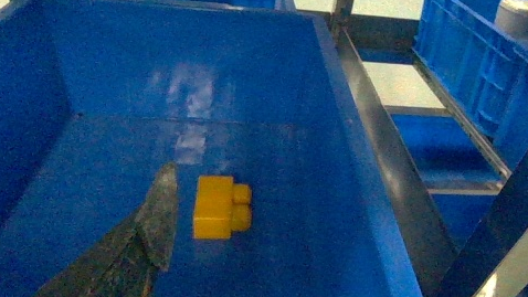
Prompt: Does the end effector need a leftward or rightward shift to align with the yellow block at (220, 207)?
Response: left

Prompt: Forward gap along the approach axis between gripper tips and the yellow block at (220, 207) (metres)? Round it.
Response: roughly 0.26m

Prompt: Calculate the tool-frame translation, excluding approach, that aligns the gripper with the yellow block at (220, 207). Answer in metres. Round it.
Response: 0.10m left, 0.24m down

